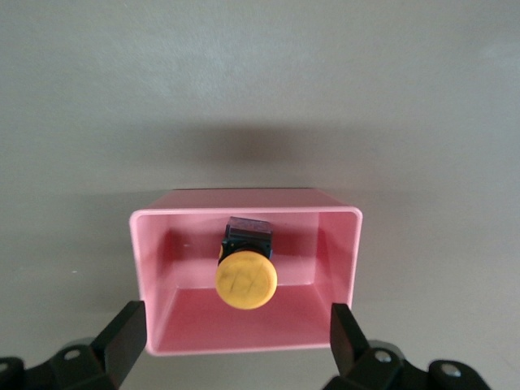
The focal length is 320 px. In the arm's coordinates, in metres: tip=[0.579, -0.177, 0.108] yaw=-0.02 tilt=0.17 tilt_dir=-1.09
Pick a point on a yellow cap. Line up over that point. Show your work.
Yellow cap: pixel (246, 279)
Where the gripper would land: (239, 279)
Gap right in the picture ≈ 0.005 m
Gap up in the picture ≈ 0.000 m
Picture right, in the arm's axes = (cos(yaw), sin(yaw)) = (cos(-0.02), sin(-0.02)) = (1.000, -0.020)
Picture up, in the arm's axes = (-sin(yaw), cos(yaw)) = (0.020, 1.000)
Move = gap right * picture right + gap up * picture up = 0.005 * (1.000, -0.020) + 0.000 * (0.020, 1.000) = (0.005, 0.000) m
Goal = tip + move = (0.579, -0.177) + (0.005, 0.000) = (0.584, -0.177) m
Distance to move = sqrt(0.005^2 + 0.000^2) = 0.005 m
Lined up to begin with (within 0.02 m)? 0.005 < 0.02, so yes
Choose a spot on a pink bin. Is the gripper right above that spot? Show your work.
Pink bin: pixel (177, 233)
Where the gripper would land: (239, 279)
Gap right in the picture ≈ -0.050 m
Gap up in the picture ≈ 0.001 m
Picture right, in the arm's axes = (cos(yaw), sin(yaw)) = (cos(-0.02), sin(-0.02)) = (1.000, -0.020)
Picture up, in the arm's axes = (-sin(yaw), cos(yaw)) = (0.020, 1.000)
Move = gap right * picture right + gap up * picture up = -0.050 * (1.000, -0.020) + 0.001 * (0.020, 1.000) = (-0.050, 0.002) m
Goal = tip + move = (0.579, -0.177) + (-0.050, 0.002) = (0.529, -0.175) m
Distance to move = sqrt((-0.050)^2 + 0.002^2) = 0.050 m
Lined up (within 0.02 m)? 0.050 >= 0.02, so no
